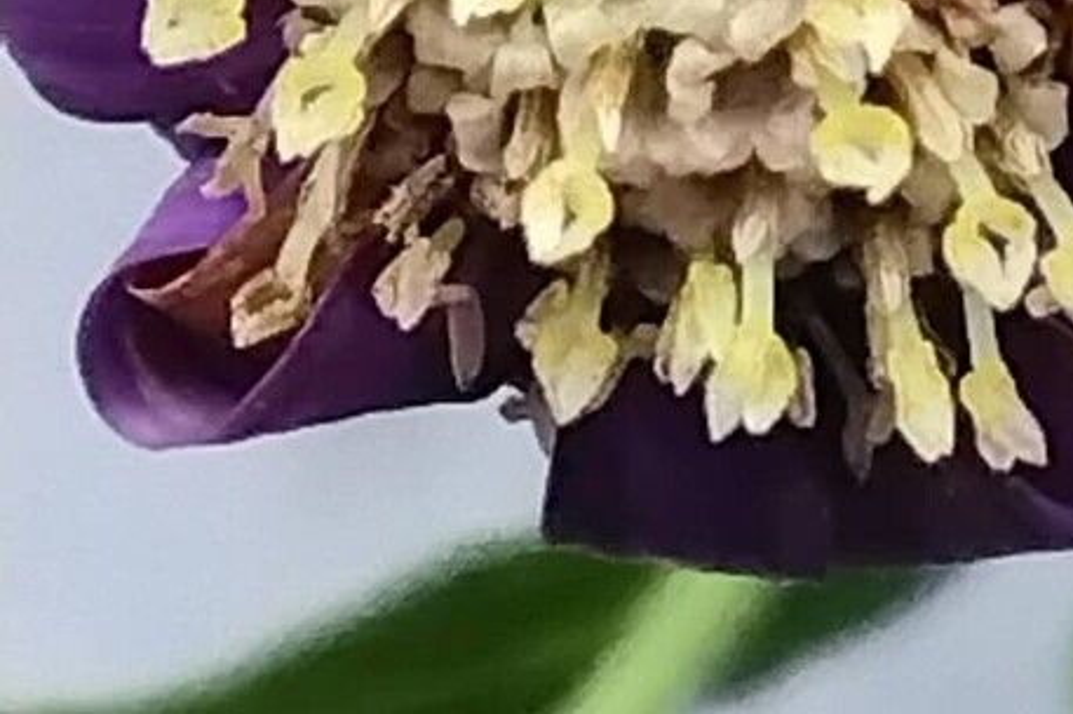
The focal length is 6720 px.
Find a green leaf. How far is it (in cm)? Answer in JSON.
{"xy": [543, 637], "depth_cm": 13.2}
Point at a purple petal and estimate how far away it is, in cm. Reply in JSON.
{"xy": [792, 496], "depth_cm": 11.2}
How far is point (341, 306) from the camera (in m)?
0.108
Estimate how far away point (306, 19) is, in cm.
10.5
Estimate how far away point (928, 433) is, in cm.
10.6
